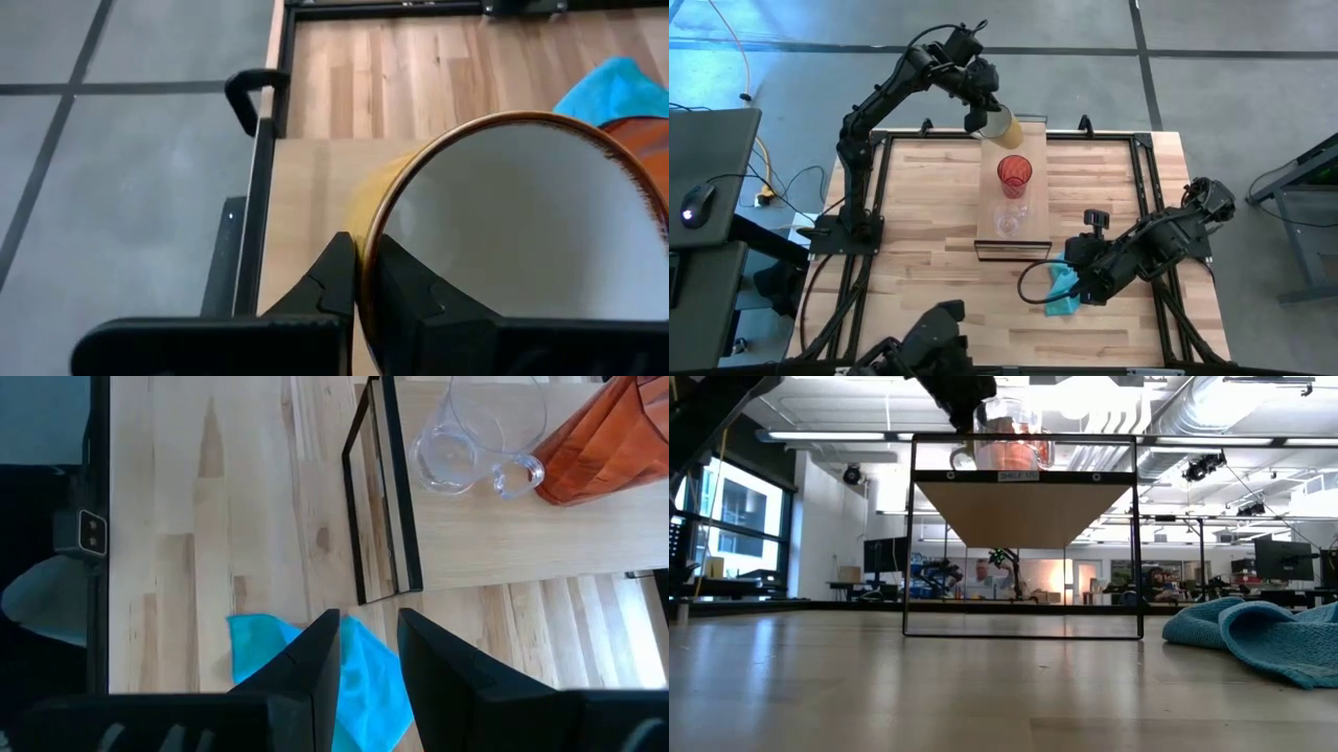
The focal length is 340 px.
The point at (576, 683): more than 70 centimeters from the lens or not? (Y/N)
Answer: N
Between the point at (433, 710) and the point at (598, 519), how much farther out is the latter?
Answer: roughly 24.4 centimeters
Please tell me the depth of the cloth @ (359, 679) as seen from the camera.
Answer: roughly 38.5 centimeters
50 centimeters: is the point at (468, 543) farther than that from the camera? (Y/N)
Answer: N
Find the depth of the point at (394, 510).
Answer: roughly 26.8 centimeters
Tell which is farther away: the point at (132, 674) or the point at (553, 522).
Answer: the point at (132, 674)
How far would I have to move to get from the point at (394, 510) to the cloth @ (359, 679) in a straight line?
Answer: roughly 21.1 centimeters
